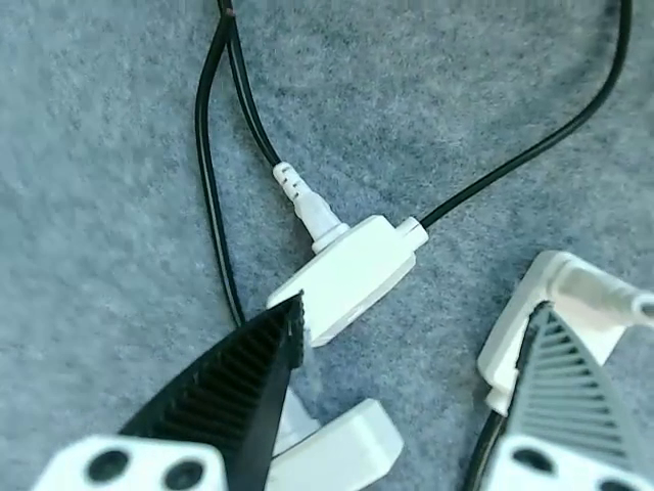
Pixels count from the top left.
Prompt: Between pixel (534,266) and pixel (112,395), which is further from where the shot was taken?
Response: pixel (112,395)

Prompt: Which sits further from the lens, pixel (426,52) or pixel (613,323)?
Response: pixel (426,52)

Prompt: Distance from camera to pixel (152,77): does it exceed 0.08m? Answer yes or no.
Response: yes

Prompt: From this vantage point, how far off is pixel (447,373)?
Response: 0.161m

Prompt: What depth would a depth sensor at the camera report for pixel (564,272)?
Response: 0.134m

